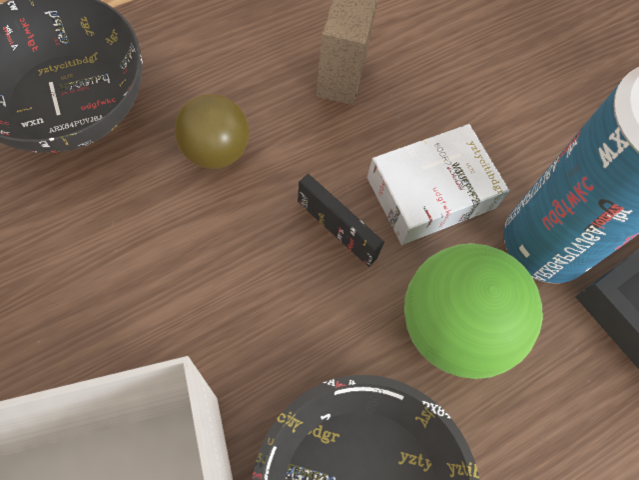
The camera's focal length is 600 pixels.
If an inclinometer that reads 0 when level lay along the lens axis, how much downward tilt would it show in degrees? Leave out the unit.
67
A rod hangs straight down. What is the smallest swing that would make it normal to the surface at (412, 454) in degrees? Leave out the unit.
0
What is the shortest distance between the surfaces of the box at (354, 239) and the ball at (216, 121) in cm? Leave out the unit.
3.9
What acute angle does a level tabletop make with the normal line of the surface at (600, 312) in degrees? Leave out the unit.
0
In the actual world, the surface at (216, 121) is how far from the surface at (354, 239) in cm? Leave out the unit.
9.9
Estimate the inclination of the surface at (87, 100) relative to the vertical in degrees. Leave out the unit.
90
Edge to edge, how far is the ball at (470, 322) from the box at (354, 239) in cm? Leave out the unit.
2.4
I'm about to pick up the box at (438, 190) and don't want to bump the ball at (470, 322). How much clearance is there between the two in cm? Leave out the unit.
2.2
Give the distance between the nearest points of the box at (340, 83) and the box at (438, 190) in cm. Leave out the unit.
5.0
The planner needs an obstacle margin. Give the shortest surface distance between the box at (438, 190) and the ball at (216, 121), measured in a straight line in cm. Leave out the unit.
7.2
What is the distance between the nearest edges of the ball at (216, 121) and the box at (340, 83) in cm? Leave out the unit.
5.3
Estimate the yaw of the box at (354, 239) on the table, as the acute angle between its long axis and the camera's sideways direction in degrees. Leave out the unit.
44
